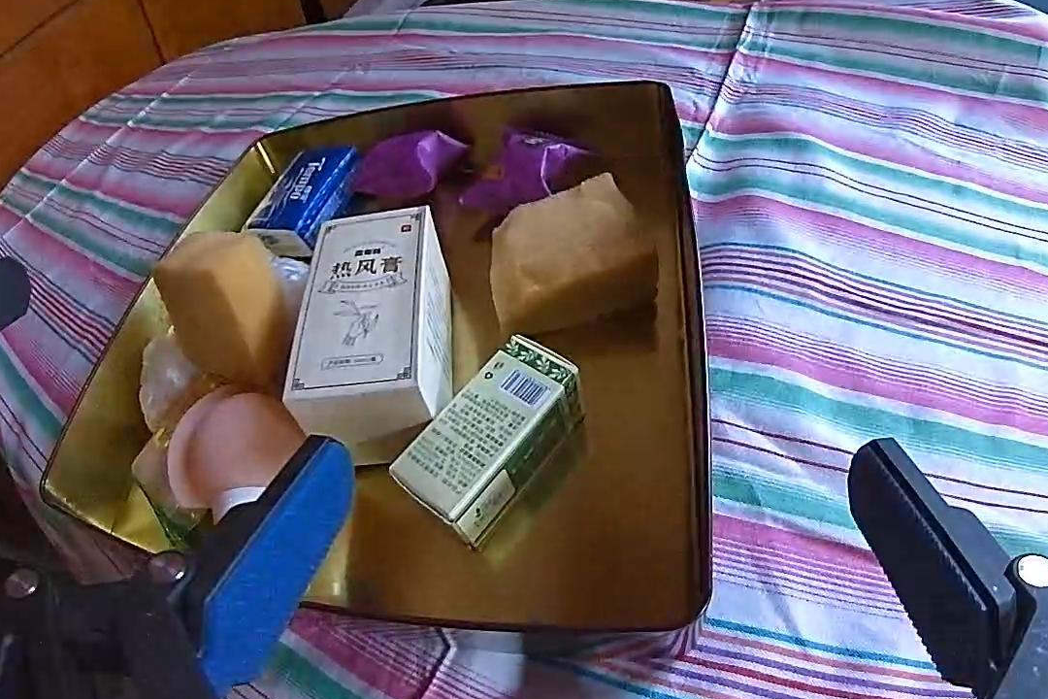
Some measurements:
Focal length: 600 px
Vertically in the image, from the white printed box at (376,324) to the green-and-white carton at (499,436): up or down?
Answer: down
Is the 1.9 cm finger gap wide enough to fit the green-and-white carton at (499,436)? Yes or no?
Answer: No
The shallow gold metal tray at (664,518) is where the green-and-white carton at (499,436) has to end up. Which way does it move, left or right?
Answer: right
